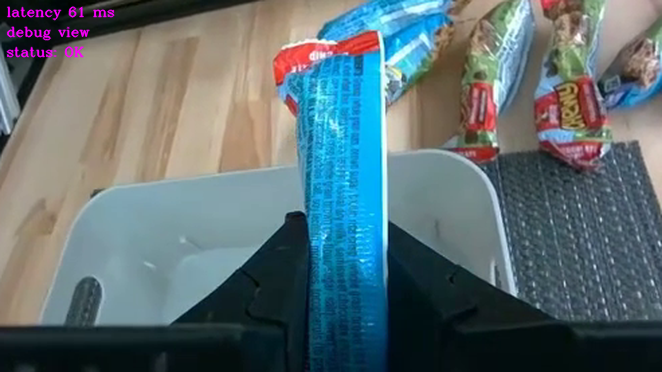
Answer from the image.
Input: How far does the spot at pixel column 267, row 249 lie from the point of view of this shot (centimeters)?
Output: 8.4
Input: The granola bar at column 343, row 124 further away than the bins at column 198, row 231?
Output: no
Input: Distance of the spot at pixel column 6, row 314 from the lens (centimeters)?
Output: 29.7
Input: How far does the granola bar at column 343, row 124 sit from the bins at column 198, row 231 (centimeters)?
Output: 17.7
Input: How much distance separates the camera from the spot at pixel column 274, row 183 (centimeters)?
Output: 19.9
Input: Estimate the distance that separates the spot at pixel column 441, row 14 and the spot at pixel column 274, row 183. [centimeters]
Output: 17.4
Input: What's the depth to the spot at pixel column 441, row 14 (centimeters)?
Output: 28.8
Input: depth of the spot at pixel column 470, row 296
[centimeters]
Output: 6.9
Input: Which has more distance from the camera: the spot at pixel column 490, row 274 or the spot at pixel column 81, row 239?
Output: spot at pixel column 81, row 239
